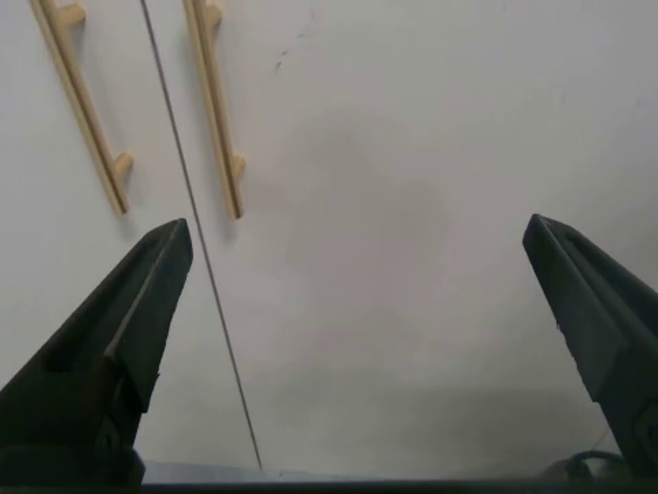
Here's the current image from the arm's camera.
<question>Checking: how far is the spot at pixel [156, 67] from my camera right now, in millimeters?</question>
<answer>The spot at pixel [156, 67] sits about 259 mm away.</answer>
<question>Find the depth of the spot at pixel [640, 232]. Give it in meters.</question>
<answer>Looks like 0.320 m.</answer>
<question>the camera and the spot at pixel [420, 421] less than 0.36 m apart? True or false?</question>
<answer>False</answer>
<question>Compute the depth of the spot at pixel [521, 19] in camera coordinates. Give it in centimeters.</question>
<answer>I'd say 23.2 cm.</answer>
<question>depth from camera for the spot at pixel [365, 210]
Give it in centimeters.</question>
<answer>The depth is 31.9 cm.</answer>
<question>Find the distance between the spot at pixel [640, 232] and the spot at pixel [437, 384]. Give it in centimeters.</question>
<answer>My estimate is 24.0 cm.</answer>
